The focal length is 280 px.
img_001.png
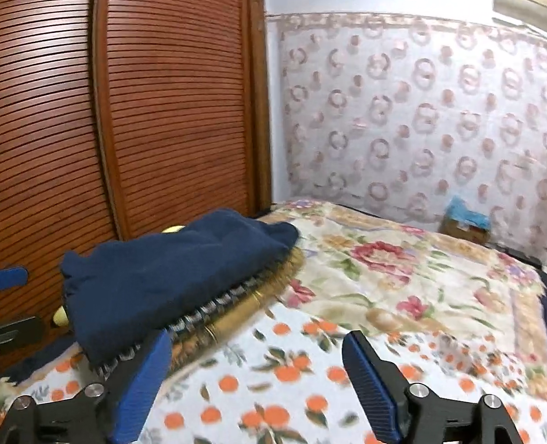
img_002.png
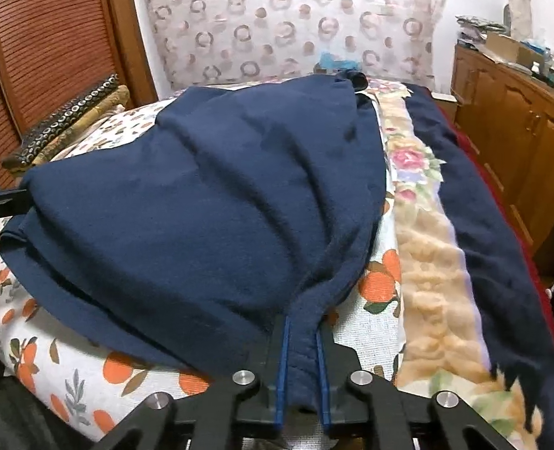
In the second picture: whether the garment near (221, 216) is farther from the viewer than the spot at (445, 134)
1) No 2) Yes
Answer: 1)
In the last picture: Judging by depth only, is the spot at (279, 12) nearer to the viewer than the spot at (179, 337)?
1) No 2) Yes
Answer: 1)
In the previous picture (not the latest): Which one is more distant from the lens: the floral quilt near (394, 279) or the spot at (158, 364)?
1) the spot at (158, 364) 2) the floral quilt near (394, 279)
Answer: 2)
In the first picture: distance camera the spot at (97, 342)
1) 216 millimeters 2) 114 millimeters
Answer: 1)
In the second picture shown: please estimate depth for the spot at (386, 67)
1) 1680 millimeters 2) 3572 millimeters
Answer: 1)
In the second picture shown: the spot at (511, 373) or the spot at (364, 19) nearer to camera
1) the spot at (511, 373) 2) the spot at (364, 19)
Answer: 1)
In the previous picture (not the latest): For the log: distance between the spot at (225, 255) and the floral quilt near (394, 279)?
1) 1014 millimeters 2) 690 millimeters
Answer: 2)
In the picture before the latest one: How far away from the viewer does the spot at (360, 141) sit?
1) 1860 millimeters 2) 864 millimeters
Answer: 1)
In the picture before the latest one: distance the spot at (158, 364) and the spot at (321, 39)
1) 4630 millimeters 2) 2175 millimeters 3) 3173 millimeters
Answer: 2)
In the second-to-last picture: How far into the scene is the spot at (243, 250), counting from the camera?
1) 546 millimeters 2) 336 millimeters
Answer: 2)
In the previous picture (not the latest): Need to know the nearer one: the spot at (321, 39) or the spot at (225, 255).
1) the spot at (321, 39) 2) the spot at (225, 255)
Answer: 2)
